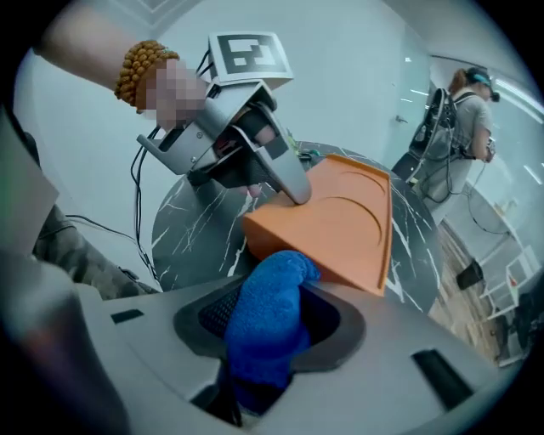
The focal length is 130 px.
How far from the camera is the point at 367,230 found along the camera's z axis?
119 millimetres

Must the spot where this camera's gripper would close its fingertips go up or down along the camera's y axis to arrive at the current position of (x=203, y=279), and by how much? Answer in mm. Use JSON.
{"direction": "down", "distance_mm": 36}

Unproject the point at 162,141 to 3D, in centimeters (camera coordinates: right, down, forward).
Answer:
(-10.4, -7.0, 8.9)

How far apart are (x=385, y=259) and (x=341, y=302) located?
7.1cm

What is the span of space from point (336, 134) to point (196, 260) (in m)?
1.480

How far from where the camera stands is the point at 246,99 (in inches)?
2.97

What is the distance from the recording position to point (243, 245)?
0.191m

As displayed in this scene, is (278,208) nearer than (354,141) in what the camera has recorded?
Yes

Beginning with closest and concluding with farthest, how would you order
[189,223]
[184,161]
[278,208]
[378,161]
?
1. [184,161]
2. [278,208]
3. [189,223]
4. [378,161]

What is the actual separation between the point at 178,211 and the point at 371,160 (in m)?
0.739

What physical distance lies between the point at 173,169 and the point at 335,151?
61.4 cm

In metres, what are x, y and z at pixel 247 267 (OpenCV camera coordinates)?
(-0.034, 0.071, 0.166)

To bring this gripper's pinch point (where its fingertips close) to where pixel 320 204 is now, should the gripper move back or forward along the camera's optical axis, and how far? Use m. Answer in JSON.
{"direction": "forward", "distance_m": 0.042}

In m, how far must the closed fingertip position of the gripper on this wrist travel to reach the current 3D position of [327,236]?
0.069

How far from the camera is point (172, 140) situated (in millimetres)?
92

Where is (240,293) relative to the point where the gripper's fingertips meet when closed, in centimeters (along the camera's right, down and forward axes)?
(-1.7, 0.7, -1.9)

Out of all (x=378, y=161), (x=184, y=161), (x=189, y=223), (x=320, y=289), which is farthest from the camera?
(x=378, y=161)

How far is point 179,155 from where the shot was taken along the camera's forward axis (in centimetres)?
9.6

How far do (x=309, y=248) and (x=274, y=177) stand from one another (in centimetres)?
7.5

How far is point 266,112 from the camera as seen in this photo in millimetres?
91

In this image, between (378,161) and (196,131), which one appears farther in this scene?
(378,161)

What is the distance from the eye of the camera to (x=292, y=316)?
7.5 cm

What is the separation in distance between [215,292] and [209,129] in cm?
12.3

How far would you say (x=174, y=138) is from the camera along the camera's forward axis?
0.303ft

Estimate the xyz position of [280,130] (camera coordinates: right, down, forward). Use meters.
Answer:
(0.007, -0.075, 0.102)

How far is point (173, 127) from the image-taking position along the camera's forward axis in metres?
0.088

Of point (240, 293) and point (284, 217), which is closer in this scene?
point (240, 293)
